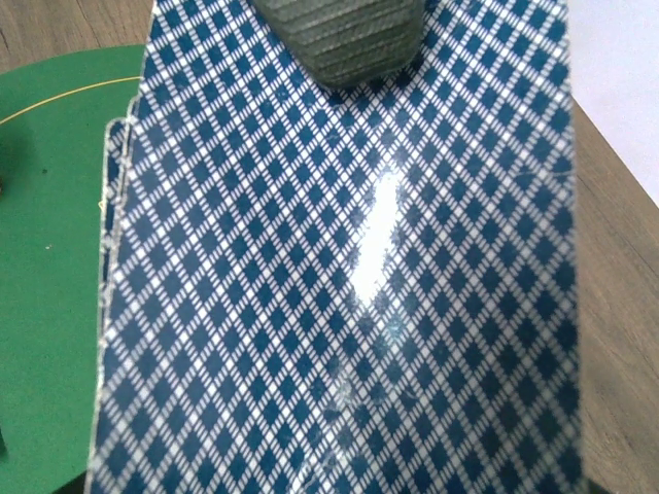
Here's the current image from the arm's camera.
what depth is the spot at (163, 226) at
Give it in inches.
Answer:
2.2 in
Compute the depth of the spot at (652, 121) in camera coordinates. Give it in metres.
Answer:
0.453 m
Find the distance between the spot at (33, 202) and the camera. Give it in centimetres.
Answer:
26.7 cm
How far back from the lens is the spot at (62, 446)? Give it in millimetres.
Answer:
220 mm
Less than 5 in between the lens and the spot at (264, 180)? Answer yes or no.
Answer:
yes
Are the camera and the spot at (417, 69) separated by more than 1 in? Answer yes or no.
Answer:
yes
